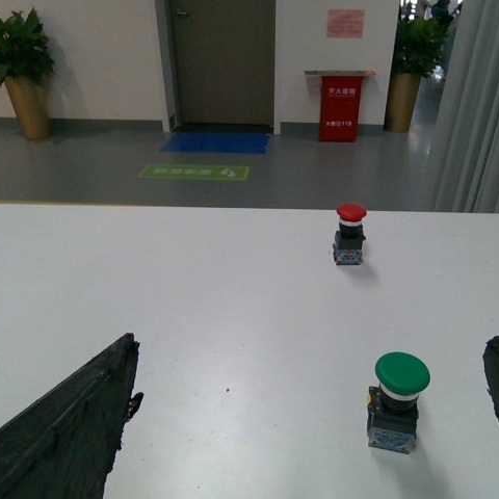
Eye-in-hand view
Input: From the camera's point of view, which way should the gripper move to reach the upright red-capped switch at (349, 234), left or right?
Output: right
Input: If pixel size alone were used to judge real size, would that method underestimate or overestimate the upright green-capped switch at (396, 399) relative to the upright red-capped switch at (349, 234)?
Output: overestimate
Input: Suppose someone stood far beyond both objects, looking straight back toward the camera. Which would be nearer to them, the upright red-capped switch at (349, 234) or the upright green-capped switch at (396, 399)?
Output: the upright red-capped switch
Input: If only the right half of the picture were blacked out, would the upright green-capped switch at (396, 399) be mostly blacked out too?
Output: yes
